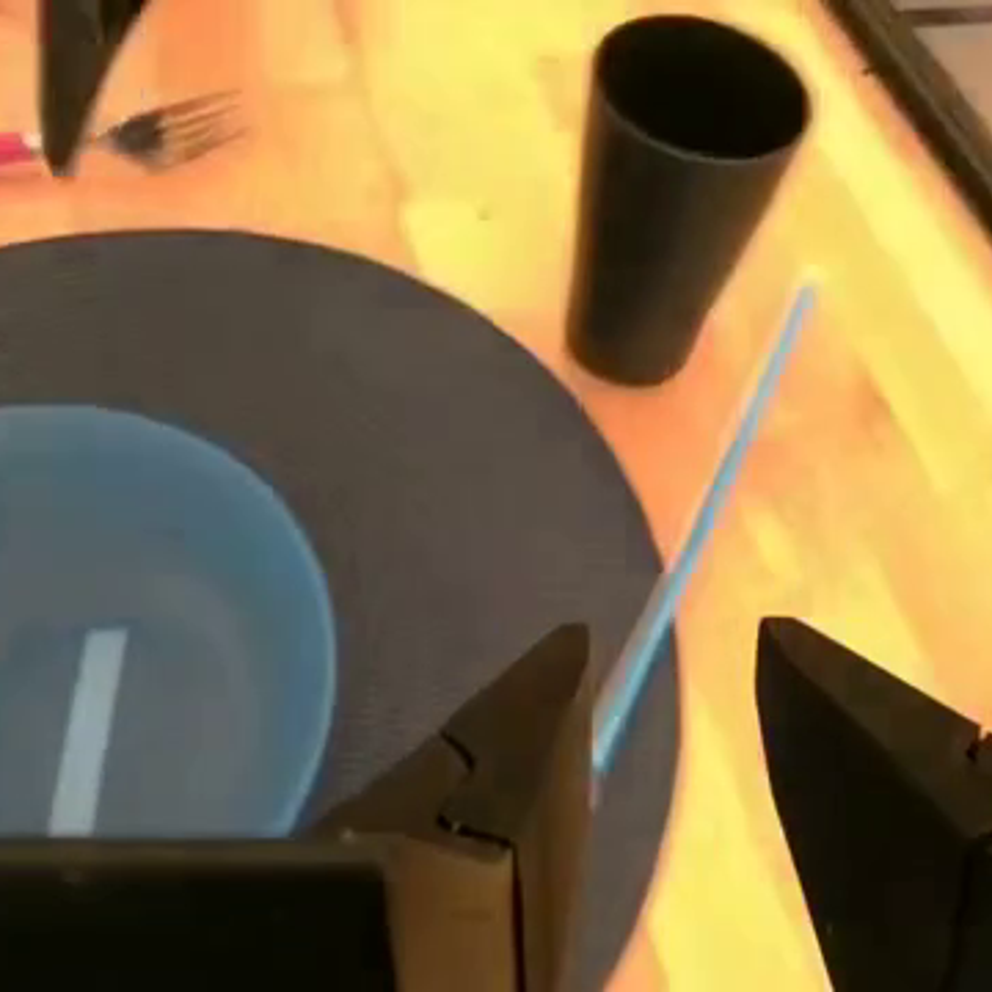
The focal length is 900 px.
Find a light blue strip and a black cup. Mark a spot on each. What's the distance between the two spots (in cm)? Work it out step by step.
Light blue strip: pixel (621, 690), depth ≈ 31.5 cm
Black cup: pixel (701, 97), depth ≈ 32.7 cm
Offset across the image ≈ 21.7 cm
Depth offset = 32.7 - 31.5 = 1.2 cm
Total distance = sqrt(offset across the image^2 + depth offset^2) = sqrt(21.7^2 + 1.2^2) = 21.7 cm
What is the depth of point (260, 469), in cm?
33.8
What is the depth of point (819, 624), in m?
0.348
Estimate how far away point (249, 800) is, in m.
0.279
